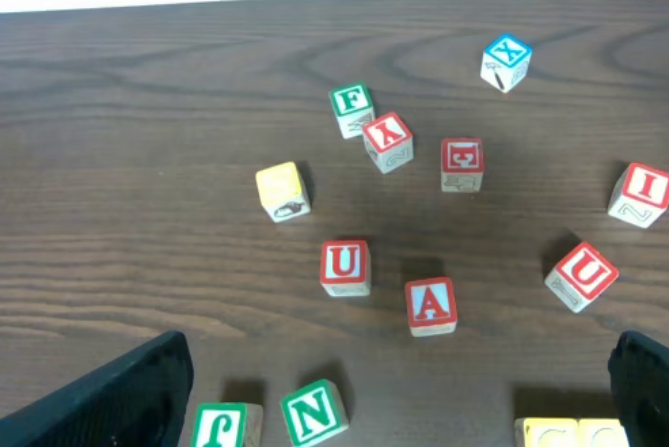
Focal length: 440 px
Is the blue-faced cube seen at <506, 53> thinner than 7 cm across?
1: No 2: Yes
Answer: 2
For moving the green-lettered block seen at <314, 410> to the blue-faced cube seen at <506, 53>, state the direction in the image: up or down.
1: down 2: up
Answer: 2
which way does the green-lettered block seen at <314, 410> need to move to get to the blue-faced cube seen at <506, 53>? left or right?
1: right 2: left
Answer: 1
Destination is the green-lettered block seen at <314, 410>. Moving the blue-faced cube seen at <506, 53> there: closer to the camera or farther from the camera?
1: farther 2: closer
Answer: 2
